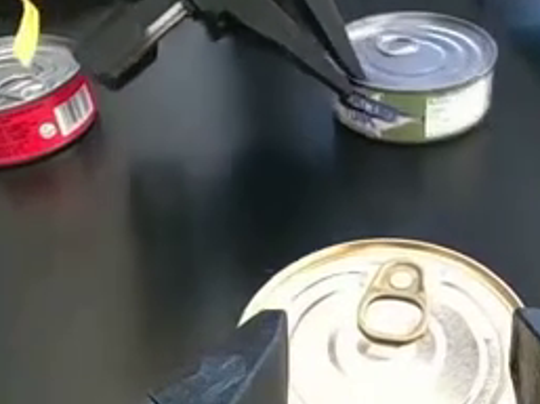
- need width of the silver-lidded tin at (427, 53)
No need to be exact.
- Best guess: 6cm.
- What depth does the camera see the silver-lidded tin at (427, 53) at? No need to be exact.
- Roughly 35cm.
